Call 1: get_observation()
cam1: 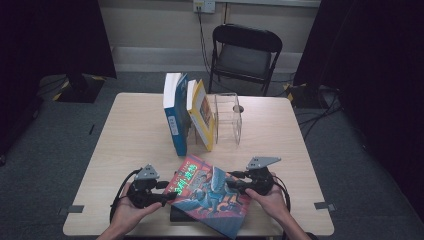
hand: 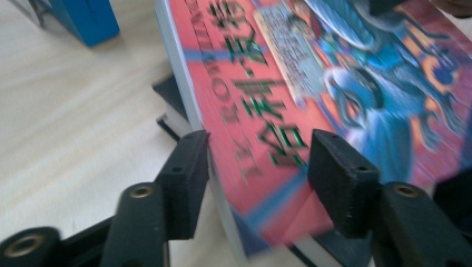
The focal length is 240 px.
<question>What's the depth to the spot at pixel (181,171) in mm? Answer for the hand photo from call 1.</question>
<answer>71 millimetres</answer>
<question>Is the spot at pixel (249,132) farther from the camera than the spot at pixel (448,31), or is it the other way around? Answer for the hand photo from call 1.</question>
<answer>The spot at pixel (448,31)</answer>
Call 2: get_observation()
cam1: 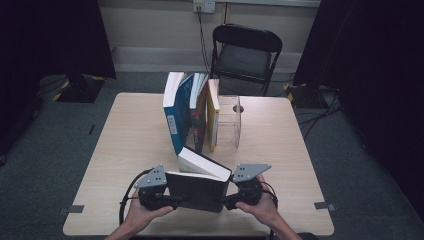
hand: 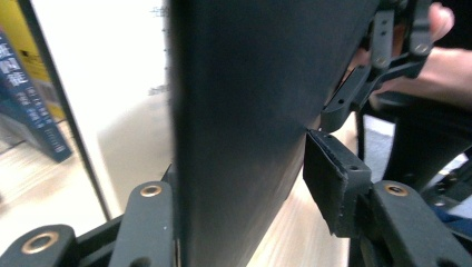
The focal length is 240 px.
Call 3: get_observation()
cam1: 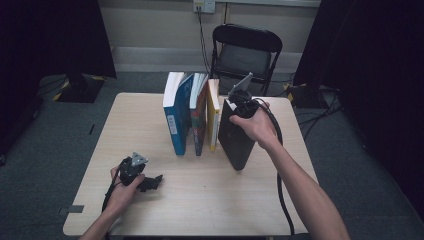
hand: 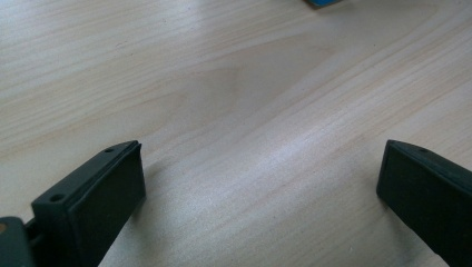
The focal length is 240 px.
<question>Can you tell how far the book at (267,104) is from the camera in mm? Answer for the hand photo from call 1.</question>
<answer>132 millimetres</answer>
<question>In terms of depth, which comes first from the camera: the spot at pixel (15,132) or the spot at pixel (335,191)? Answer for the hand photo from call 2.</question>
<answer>The spot at pixel (335,191)</answer>
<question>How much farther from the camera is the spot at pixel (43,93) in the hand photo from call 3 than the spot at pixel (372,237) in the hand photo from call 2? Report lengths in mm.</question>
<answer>53 millimetres</answer>
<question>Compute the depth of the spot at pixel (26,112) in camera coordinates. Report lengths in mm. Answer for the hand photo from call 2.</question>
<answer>184 millimetres</answer>
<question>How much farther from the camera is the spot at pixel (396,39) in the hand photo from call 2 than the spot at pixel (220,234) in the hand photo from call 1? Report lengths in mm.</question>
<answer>22 millimetres</answer>
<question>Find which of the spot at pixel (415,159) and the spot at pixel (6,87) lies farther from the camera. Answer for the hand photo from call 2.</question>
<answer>The spot at pixel (415,159)</answer>
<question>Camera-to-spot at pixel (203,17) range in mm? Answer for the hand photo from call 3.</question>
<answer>145 millimetres</answer>
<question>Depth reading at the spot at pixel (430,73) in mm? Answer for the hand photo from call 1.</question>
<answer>170 millimetres</answer>
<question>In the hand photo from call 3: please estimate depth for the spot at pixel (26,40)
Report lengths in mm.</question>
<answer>136 millimetres</answer>
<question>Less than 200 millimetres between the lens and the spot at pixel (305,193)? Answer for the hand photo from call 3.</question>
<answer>Yes</answer>
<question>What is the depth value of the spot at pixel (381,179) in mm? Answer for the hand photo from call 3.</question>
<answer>88 millimetres</answer>
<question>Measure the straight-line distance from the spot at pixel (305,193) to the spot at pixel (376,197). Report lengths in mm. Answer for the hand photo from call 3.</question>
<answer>29 millimetres</answer>
